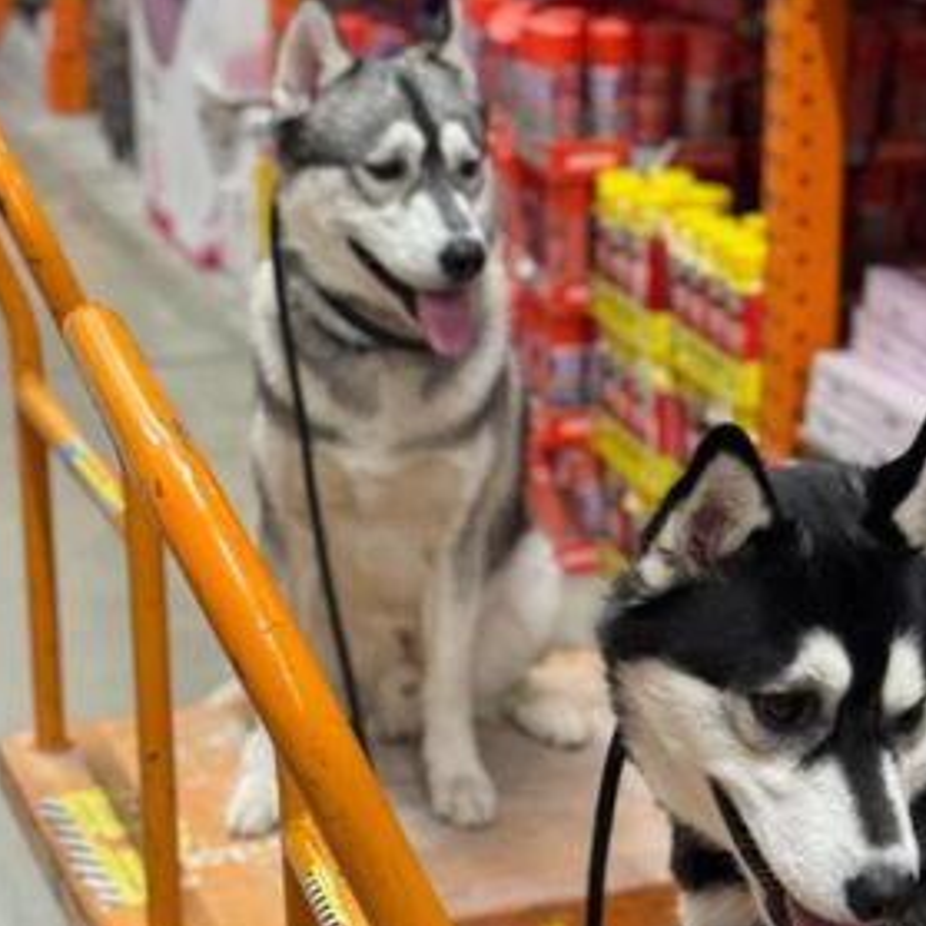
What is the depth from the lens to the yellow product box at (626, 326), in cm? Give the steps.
Edges: (591, 303), (671, 344)
Actual span across the view ≈ 15.8 cm
Span in pixels = √((671 − 591)² + (344 − 303)²) = 90 px
Focal length ≈ 2330 px
Distance from the camera = focal length × actual span / span in pixels = 2330 × 15.8 / 90 = 409.0 cm
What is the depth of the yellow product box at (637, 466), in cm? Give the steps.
Edges: (592, 416), (680, 471)
Actual span across the view ≈ 18.4 cm
Span in pixels = √((680 − 592)² + (471 − 416)²) = 104 px
Distance from the camera = focal length × actual span / span in pixels = 2330 × 18.4 / 104 = 412.2 cm
